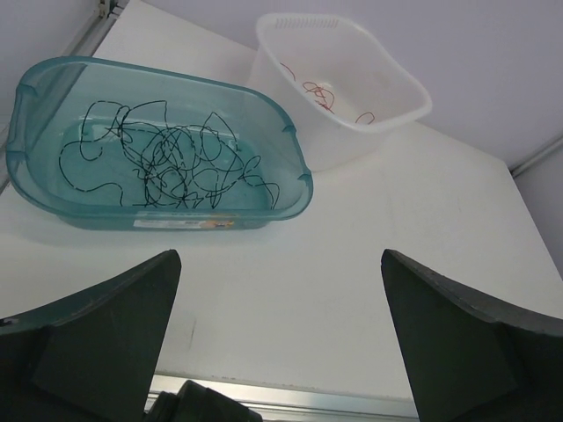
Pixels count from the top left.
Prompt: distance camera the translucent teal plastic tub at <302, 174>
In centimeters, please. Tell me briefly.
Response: Roughly 51.9 cm.

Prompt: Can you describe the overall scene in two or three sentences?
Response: Two plastic containers, one translucent teal and one white, sit on a plain white surface. The teal one holds a tangle of thin dark strands, while the white one has a few thin red ones. Two dark gripper fingers reach in from the bottom corners of the view.

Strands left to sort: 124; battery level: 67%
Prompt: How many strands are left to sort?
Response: 124 strands

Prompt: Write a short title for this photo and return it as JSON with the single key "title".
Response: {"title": "Sorting Thin Strands on a White Table"}

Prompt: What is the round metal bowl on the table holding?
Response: There is no round metal bowl in view; the containers on the table are plastic tubs.

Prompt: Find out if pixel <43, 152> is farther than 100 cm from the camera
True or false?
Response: False.

